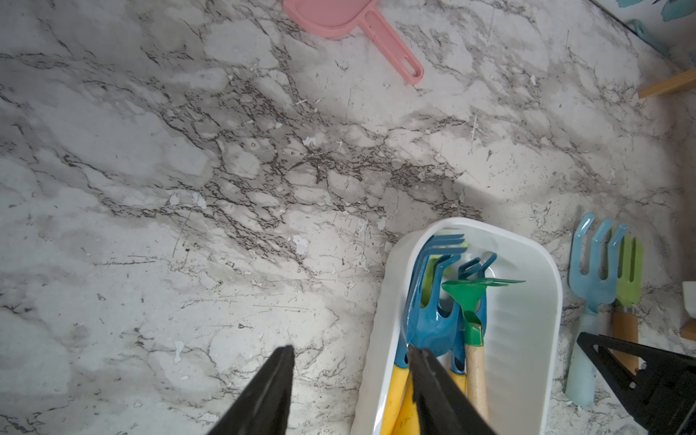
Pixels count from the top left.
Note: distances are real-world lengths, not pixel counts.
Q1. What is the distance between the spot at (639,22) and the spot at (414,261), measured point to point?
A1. 53.9 centimetres

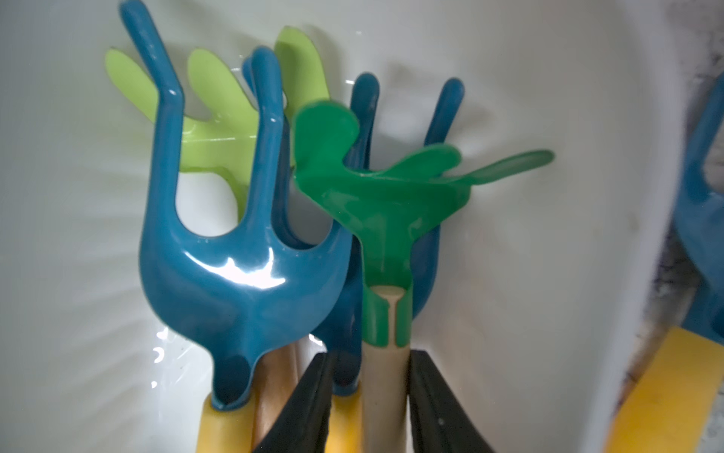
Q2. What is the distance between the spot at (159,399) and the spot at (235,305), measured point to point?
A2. 7.7 centimetres

